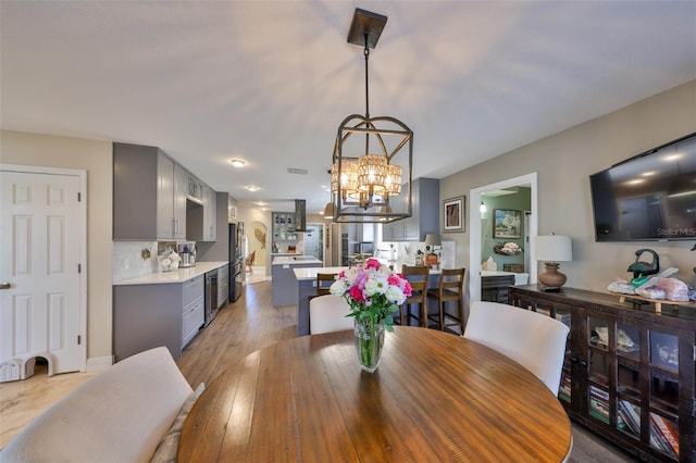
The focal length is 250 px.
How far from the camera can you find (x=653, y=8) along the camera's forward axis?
3.91 feet

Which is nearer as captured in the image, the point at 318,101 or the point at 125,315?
the point at 318,101

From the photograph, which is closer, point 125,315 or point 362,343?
point 362,343

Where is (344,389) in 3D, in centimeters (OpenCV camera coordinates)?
(-2, 65, 104)

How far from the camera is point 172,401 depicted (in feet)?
3.28

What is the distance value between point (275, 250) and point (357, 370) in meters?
7.83

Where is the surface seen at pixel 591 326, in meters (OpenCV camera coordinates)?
(1.78, 0.70, 1.86)

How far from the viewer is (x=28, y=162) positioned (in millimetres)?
2541

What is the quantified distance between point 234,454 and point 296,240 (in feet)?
28.0

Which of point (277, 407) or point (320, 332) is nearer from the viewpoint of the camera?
point (277, 407)

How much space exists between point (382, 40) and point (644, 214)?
220 cm

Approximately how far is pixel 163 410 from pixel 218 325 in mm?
3558

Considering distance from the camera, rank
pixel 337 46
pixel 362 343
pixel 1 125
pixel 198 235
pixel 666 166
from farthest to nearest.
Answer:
pixel 198 235 → pixel 1 125 → pixel 666 166 → pixel 337 46 → pixel 362 343

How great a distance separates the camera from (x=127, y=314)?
2.80m

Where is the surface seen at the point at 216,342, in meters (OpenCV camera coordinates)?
(-1.77, 1.50, 3.42)

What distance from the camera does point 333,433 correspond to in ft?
2.61

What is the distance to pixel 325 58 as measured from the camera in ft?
4.97

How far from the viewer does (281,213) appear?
881 cm

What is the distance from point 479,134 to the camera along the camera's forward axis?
101 inches

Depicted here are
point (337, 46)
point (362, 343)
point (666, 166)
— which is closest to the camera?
point (362, 343)

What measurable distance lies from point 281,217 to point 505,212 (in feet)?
21.9

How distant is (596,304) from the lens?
5.89ft

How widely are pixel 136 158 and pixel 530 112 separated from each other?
4005mm
